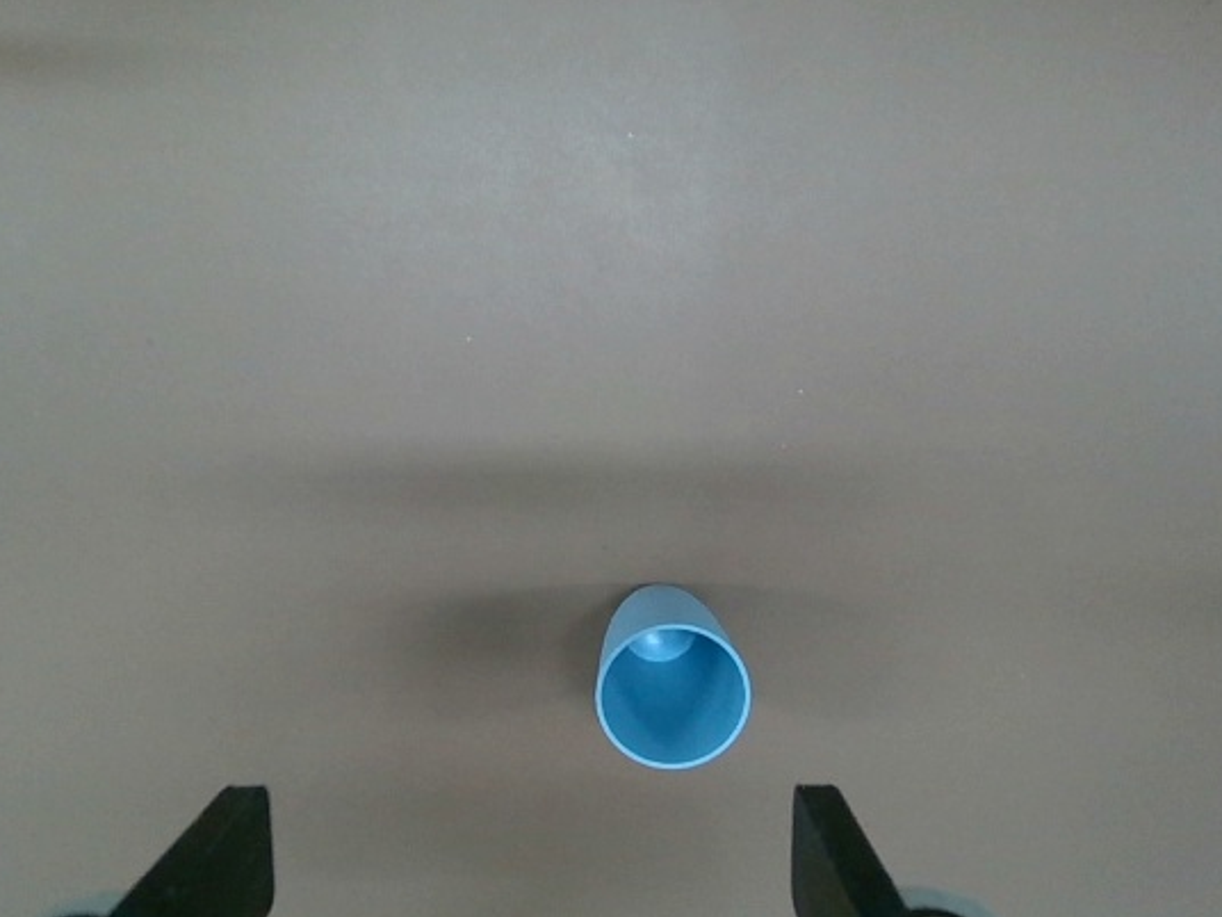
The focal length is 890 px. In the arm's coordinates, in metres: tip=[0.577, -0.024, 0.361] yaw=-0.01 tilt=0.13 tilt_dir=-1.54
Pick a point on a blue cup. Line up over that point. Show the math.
Blue cup: at (671, 694)
Going straight down, the gripper lands at: (569, 443)
Error right in the picture ~ 0.057 m
Error up in the picture ~ -0.147 m
Picture right, in the arm's axes = (cos(yaw), sin(yaw)) = (cos(-0.01), sin(-0.01)) = (1.000, -0.010)
Picture up, in the arm's axes = (-sin(yaw), cos(yaw)) = (0.010, 1.000)
Move = error right * picture right + error up * picture up = 0.057 * (1.000, -0.010) + (-0.147) * (0.010, 1.000) = (0.056, -0.148) m
Goal = tip + move = (0.577, -0.024) + (0.056, -0.148) = (0.633, -0.172) m
Length of the move = sqrt(0.056**2 + (-0.148)**2) = 0.158 m
Lined up before the move (within 0.02 m)? 0.158 >= 0.02, so no
